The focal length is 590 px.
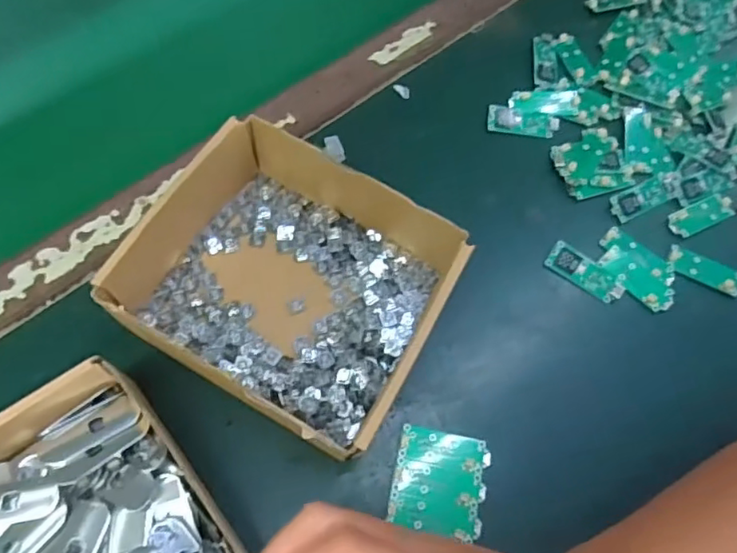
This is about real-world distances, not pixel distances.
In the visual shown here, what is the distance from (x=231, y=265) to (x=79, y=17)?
280mm

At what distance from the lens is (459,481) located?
328 millimetres

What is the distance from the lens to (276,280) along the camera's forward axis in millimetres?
374

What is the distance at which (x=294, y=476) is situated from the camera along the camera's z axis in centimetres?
32.8

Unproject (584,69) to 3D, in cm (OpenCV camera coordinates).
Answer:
(16.8, -16.1, 45.9)

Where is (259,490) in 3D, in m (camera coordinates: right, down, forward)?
(-0.059, 0.117, 0.323)

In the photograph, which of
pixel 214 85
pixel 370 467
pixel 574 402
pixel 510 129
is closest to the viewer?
pixel 370 467

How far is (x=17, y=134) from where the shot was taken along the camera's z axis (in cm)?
45.7

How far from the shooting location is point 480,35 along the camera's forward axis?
1.550 ft

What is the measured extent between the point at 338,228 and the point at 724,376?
0.272 metres

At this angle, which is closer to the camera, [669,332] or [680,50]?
[669,332]

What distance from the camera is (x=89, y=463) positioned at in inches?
11.66

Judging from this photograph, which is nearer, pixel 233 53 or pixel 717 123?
pixel 717 123

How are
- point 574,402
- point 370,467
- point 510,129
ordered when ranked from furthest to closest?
point 510,129 > point 574,402 > point 370,467

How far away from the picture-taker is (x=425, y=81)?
45.0 centimetres

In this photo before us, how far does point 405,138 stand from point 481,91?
0.245 feet

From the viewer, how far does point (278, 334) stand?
1.173ft

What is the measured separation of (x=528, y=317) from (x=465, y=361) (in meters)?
0.051

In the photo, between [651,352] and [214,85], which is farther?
[214,85]

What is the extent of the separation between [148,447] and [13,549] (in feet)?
0.237

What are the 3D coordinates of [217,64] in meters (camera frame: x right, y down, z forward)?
(-0.138, -0.194, 0.540)

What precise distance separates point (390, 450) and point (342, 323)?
0.261 feet

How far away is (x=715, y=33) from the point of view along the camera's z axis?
1.552 ft
